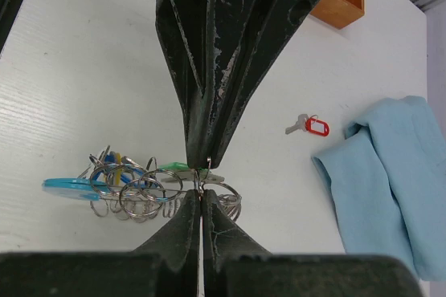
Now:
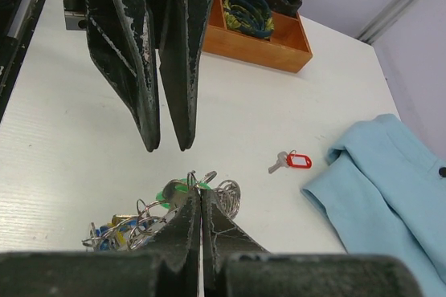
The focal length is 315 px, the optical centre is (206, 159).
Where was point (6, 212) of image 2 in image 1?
[15, 123]
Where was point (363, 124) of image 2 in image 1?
[392, 103]
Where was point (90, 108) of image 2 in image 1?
[115, 23]
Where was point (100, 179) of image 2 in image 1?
[116, 106]
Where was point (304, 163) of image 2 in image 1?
[322, 130]
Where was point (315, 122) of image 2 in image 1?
[344, 89]
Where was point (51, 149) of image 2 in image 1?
[67, 62]
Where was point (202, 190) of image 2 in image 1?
on the gripper
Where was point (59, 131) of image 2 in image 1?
[78, 43]
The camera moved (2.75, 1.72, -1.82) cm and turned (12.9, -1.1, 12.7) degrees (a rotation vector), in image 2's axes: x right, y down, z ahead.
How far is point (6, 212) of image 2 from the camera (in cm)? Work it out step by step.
Same point in image 1: (15, 123)
Lens distortion: small
With the camera's turn undone = (15, 123) rotated by (-12.9, 1.1, -12.7) degrees = (25, 236)
Shift in y = 236 − 212 = 24 px
Pixels from centre = 236 − 159 = 77 px
Depth = (focal length × move down − pixels from centre × move ahead) ÷ shift = (315 × 1.72 − 77 × (-1.82)) ÷ 24 = (541.8 − (-140.14)) ÷ 24 = 681.94 ÷ 24 = 28.4 cm
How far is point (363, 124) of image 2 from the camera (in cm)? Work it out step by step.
Same point in image 1: (392, 103)
Lens distortion: small
With the camera's turn undone = (392, 103) rotated by (-12.9, 1.1, -12.7) degrees = (386, 134)
Shift in x = 386 − 363 = 23 px
Pixels from centre = 386 − 206 = 180 px
Depth = (focal length × move right − pixels from centre × move ahead) ÷ shift = (315 × 2.75 − 180 × (-1.82)) ÷ 23 = (866.25 − (-327.6)) ÷ 23 = 1193.85 ÷ 23 = 51.9 cm
